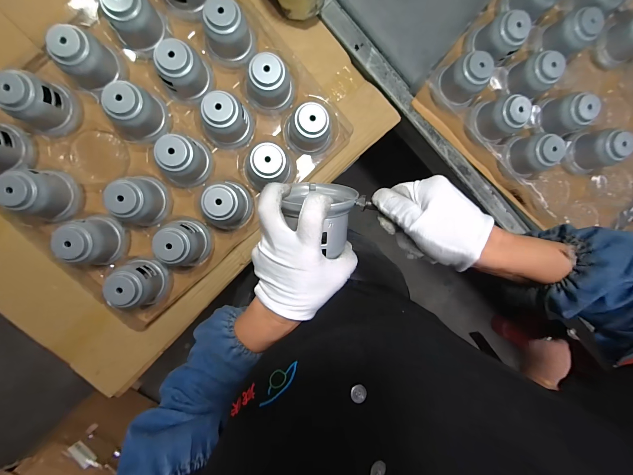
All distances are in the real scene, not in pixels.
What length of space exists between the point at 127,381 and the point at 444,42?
913mm

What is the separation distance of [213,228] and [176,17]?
14.89 inches

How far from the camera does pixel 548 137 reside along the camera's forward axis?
0.52 meters

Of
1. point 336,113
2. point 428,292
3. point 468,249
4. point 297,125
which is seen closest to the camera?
point 468,249

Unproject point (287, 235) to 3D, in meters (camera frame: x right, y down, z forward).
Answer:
(-0.026, -0.002, 0.251)

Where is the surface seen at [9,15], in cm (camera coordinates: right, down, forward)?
(-59.2, -42.7, 53.2)

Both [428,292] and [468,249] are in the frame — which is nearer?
[468,249]

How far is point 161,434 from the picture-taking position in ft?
0.82

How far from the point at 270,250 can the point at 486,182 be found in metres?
0.55

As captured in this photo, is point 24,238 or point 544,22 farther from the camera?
point 544,22

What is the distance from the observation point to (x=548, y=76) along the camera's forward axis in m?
0.51

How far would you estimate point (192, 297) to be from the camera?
0.55 metres

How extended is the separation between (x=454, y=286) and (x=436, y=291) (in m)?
0.09

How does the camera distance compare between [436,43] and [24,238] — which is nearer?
[24,238]

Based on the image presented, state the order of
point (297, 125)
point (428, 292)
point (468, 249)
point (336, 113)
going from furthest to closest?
point (428, 292) > point (336, 113) > point (297, 125) > point (468, 249)

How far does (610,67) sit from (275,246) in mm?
815

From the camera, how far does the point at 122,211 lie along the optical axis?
43.9cm

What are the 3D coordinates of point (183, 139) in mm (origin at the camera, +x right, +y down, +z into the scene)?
(-215, -158, 447)

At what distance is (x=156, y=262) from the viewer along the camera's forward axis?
507 mm

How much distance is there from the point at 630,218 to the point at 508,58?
1.431 feet

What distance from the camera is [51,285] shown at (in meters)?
0.50

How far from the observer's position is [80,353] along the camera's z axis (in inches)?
20.82

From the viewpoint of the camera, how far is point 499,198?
0.61 metres
